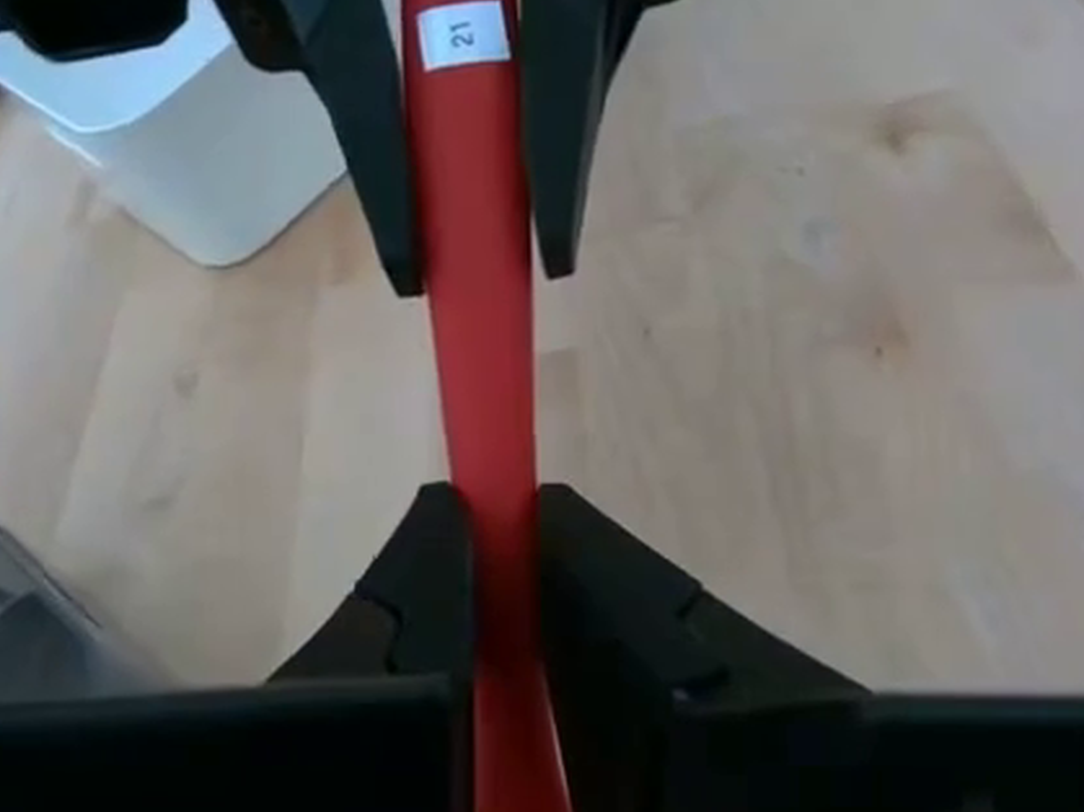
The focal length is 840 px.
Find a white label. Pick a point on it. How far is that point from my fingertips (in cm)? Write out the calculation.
Where the fingertips would meet: pixel (501, 517), depth: about 11.0 cm
White label: pixel (459, 27), depth: about 11.4 cm
Forward = object depth - fingertip depth = 11.4 - 11.0 = 0.4 cm
Right of the fingertips: about -0.5 cm
Down from the fingertips: about -6.6 cm
Distance = sqrt(forward^2 + right^2 + down^2) = sqrt(0.4^2 + (-0.5)^2 + (-6.6)^2) = 6.6 cm
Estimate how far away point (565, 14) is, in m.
0.11
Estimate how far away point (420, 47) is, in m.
0.12
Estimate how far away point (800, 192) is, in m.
0.28
